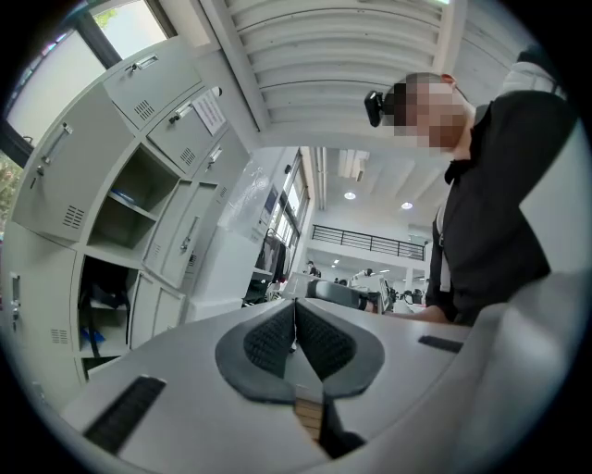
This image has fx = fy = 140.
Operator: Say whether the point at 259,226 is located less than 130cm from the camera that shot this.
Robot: Nope.
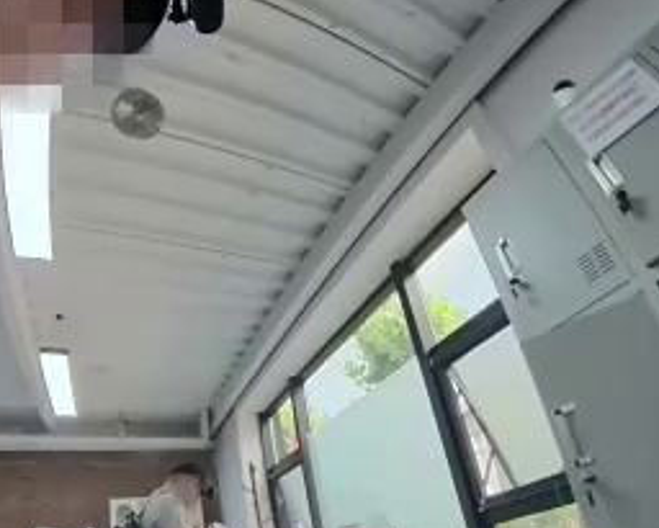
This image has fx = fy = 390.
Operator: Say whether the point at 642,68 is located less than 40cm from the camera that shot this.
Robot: Nope.
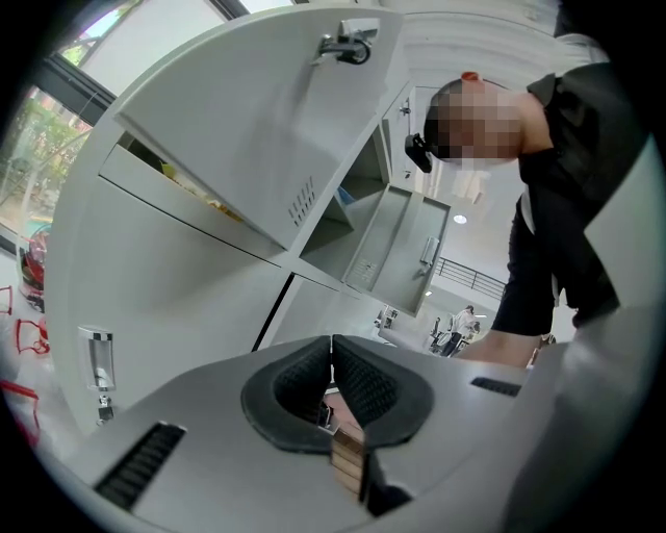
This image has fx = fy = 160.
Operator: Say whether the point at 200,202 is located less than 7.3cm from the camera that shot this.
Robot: Nope.
